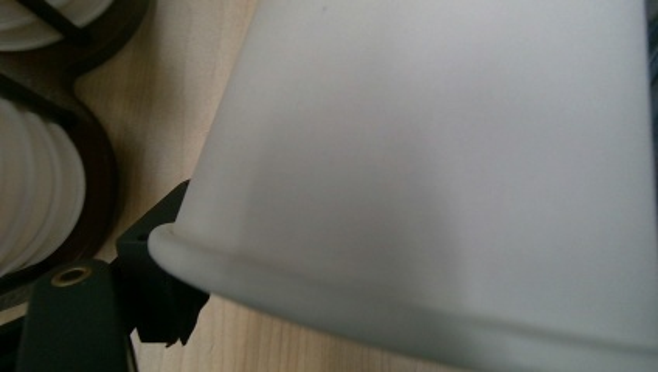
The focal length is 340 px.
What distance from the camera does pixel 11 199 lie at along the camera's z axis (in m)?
0.106

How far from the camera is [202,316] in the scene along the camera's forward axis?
15.9 cm

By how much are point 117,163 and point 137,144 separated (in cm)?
1.3

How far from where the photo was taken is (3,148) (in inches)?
4.08

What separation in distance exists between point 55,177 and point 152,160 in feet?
0.135

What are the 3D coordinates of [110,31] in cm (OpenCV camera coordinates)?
(-10.0, -7.1, 15.3)

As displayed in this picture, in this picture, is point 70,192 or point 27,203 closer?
point 27,203

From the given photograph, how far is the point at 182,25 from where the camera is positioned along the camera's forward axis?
6.66 inches

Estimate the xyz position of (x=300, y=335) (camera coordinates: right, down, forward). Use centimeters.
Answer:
(-1.4, 7.3, 16.5)

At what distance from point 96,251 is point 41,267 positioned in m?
0.021

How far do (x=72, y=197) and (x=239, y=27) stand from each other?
0.365 ft

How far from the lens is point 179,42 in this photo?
0.168 meters

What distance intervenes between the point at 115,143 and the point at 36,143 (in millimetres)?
41

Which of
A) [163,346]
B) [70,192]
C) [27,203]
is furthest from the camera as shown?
[163,346]

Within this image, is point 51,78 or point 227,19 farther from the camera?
point 227,19

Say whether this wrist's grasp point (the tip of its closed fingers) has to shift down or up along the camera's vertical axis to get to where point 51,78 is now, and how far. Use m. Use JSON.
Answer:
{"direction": "up", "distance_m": 0.050}

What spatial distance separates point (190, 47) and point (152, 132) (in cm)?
4.7

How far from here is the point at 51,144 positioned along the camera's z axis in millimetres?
128

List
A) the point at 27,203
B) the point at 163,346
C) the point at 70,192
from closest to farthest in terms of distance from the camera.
the point at 27,203 < the point at 70,192 < the point at 163,346

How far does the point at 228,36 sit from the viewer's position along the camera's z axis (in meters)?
0.172

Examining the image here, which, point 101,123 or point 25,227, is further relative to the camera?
point 101,123

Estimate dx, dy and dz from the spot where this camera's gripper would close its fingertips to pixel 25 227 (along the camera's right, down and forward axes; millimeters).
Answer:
(-114, 12, 3)

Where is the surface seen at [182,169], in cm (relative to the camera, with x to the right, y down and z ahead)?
(-7.1, -0.8, 16.3)

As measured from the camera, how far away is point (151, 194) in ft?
0.524

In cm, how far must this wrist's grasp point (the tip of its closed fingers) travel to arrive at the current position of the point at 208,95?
10.2

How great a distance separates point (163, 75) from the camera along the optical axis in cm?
16.5
